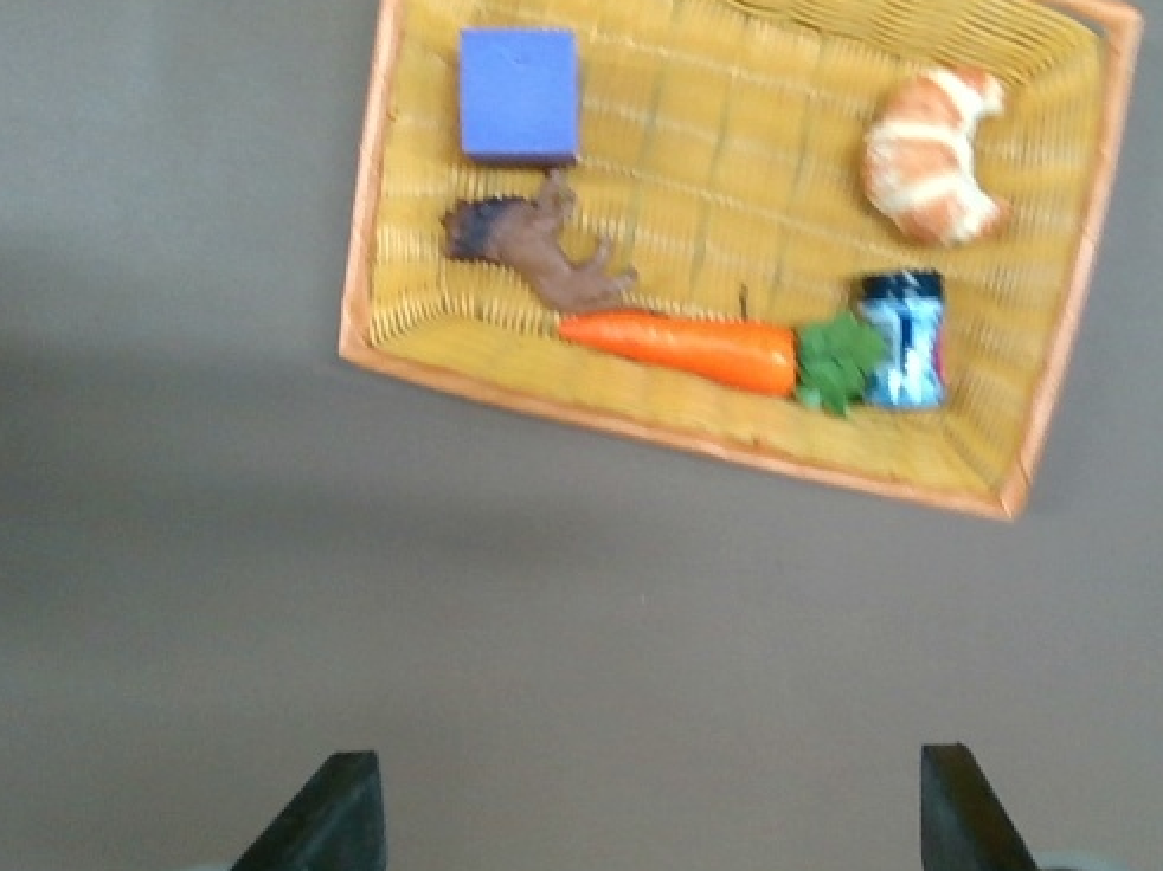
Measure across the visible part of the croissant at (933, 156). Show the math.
Real size ≈ 9.5 cm
Edge pixels: (933, 69), (933, 242)
Size in pixels = 242 - 69 = 173 px
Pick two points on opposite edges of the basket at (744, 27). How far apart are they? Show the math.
Real size ≈ 39.4 cm
Edge pixels: (371, 88), (1089, 261)
Size in pixels = √((1089 - 371)² + (261 - 88)²) = 739 px
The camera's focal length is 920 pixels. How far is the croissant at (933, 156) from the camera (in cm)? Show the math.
Distance = focal length × real size / size in pixels = 920 × 9.5 / 173 = 50.5 cm
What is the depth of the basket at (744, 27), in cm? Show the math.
Distance = focal length × real size / size in pixels = 920 × 39.4 / 739 = 49.1 cm
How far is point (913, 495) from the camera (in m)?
0.53
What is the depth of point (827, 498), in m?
0.58
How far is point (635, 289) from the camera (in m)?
0.56
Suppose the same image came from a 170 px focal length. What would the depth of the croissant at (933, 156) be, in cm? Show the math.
Distance = focal length × real size / size in pixels = 170 × 9.5 / 173 = 9.3 cm
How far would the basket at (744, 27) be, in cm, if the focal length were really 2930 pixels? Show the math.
Distance = focal length × real size / size in pixels = 2930 × 39.4 / 739 = 156.2 cm
